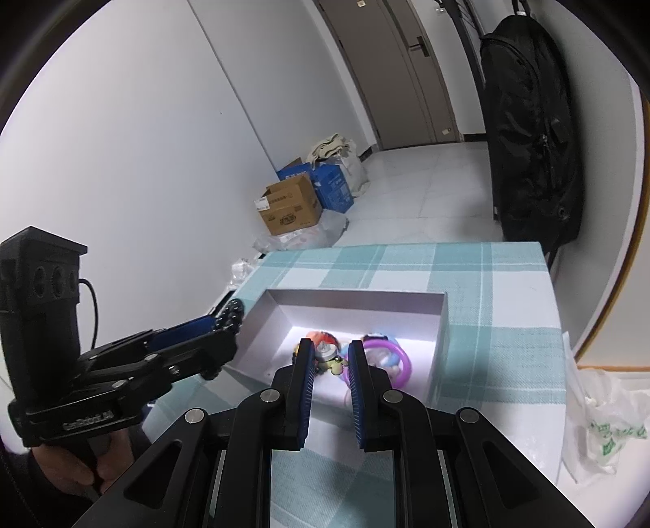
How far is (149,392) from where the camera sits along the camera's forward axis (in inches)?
3.25

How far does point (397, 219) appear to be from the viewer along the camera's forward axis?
1.198m

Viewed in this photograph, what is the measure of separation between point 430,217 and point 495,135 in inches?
33.01

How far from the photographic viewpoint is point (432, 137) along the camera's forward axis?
1956mm

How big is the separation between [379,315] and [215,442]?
0.561ft

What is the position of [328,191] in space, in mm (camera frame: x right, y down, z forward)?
(-21, -496, 1303)

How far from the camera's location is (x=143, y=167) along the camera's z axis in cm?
72.5

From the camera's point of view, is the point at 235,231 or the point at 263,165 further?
the point at 263,165

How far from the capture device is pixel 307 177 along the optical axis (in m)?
1.177

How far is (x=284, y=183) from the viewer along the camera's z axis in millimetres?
1176

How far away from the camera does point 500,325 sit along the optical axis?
186 millimetres

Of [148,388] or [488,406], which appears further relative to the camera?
[488,406]

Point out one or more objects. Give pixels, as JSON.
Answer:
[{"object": "plastic bag", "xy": [601, 422]}, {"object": "purple ring", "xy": [400, 355]}]

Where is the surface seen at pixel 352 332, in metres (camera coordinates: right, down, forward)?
(0.020, 0.050, 0.246)

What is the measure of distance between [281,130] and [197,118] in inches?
23.14

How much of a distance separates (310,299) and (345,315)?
3.6 cm

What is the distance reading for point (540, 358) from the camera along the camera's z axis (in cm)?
14.4

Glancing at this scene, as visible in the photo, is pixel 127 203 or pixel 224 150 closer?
pixel 127 203
